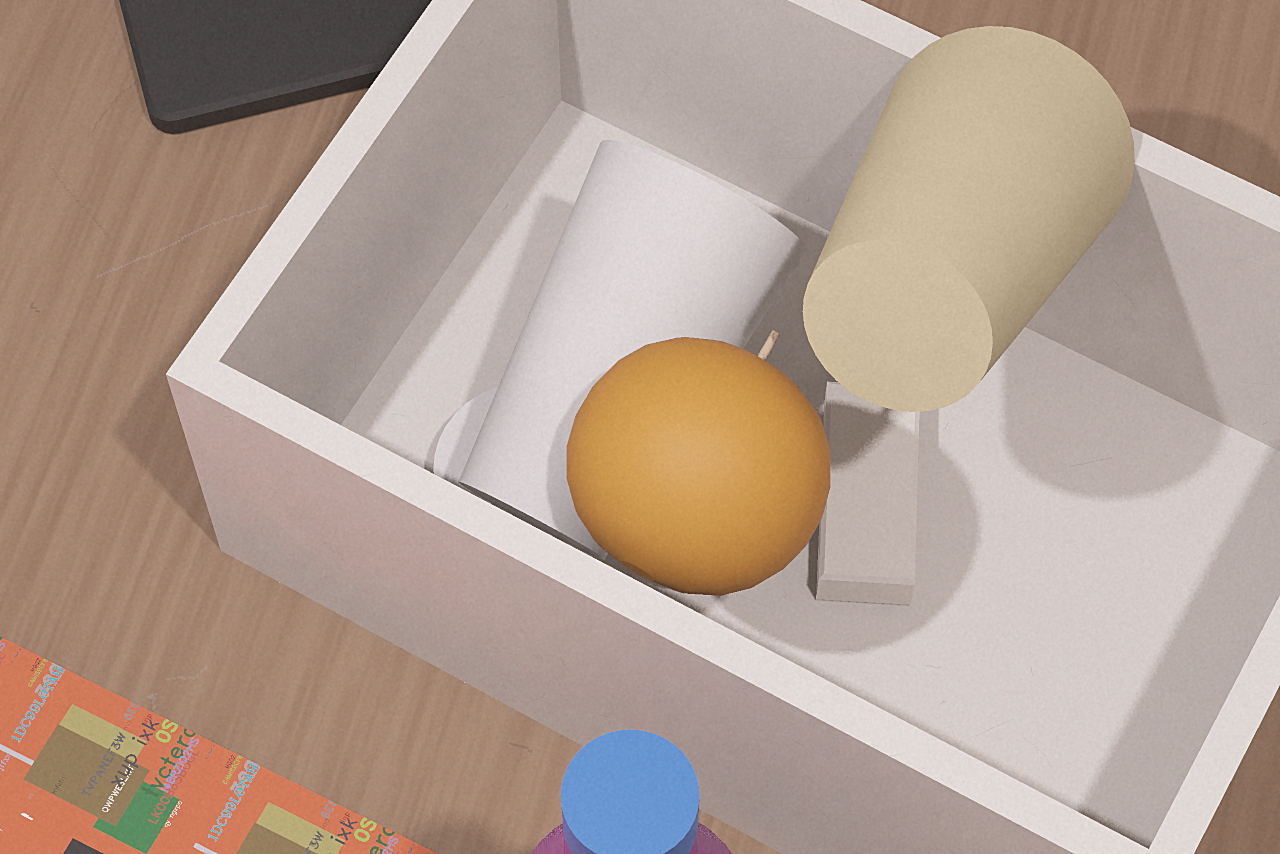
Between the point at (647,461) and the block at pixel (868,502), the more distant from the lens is the block at pixel (868,502).
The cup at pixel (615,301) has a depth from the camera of 85.5 centimeters.
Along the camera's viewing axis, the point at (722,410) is 79.6 centimeters out.
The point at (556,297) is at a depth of 86.5 centimeters.
